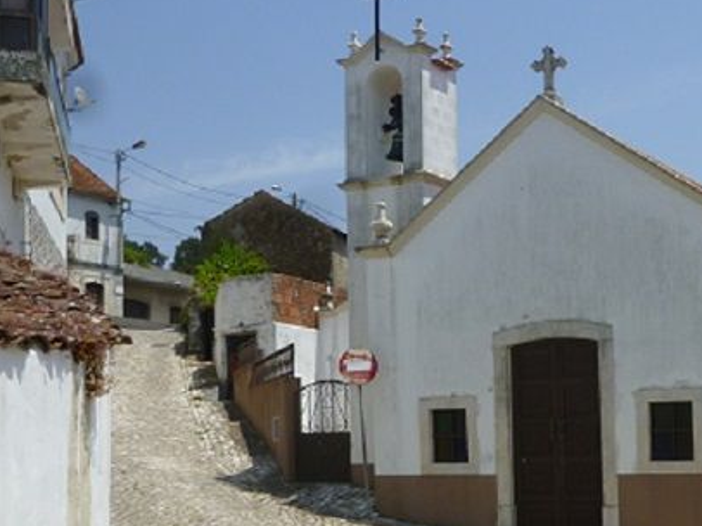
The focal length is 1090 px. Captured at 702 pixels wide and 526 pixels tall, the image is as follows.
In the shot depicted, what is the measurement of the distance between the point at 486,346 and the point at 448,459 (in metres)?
1.74

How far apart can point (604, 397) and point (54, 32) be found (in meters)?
9.40

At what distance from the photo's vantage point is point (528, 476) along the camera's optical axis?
1467 centimetres

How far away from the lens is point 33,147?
1599 cm

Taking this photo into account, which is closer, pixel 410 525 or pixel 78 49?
pixel 410 525

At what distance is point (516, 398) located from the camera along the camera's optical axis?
49.0 ft

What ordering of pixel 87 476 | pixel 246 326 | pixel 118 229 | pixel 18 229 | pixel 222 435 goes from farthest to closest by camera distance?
1. pixel 118 229
2. pixel 246 326
3. pixel 222 435
4. pixel 18 229
5. pixel 87 476

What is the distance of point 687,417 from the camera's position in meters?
13.5

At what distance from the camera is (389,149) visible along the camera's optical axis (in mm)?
18339

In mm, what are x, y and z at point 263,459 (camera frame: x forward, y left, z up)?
(21183, 1666, -3799)

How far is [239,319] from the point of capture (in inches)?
1086

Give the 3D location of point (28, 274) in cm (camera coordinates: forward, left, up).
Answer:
(785, 218, -10)

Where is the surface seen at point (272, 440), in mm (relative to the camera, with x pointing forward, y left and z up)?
(20994, 1484, -3400)

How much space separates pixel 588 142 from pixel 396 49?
14.3ft

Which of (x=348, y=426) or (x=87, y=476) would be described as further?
(x=348, y=426)

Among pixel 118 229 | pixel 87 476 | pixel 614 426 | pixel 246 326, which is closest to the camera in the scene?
pixel 87 476

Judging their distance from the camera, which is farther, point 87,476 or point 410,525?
point 410,525

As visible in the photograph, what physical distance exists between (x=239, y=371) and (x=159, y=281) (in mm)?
19888

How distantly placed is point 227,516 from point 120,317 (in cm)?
2749

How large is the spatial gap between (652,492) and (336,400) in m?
8.40

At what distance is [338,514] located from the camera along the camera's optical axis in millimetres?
16223

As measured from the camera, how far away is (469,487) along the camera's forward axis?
1507 cm

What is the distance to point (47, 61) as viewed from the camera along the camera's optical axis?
561 inches
